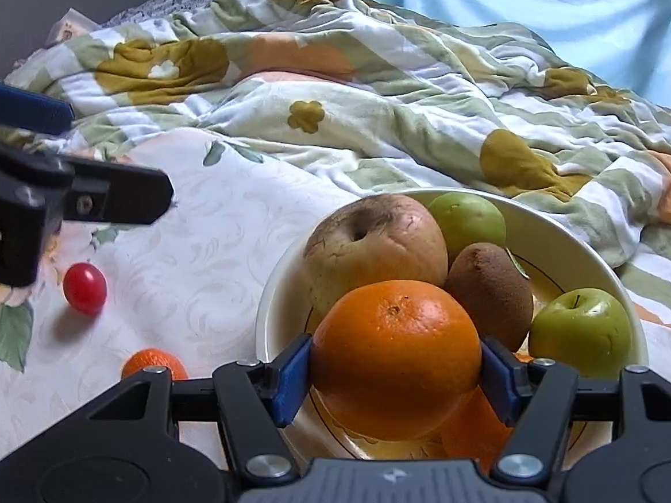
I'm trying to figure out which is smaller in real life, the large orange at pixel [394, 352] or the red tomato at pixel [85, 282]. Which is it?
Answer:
the red tomato
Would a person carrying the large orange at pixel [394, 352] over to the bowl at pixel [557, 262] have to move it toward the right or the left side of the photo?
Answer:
right
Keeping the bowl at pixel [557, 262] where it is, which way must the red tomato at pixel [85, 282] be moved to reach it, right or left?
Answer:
right
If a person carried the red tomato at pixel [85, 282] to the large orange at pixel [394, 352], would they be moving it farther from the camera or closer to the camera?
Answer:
closer
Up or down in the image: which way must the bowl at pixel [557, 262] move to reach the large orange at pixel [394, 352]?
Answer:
down
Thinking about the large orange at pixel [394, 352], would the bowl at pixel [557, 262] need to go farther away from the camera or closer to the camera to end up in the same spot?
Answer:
closer
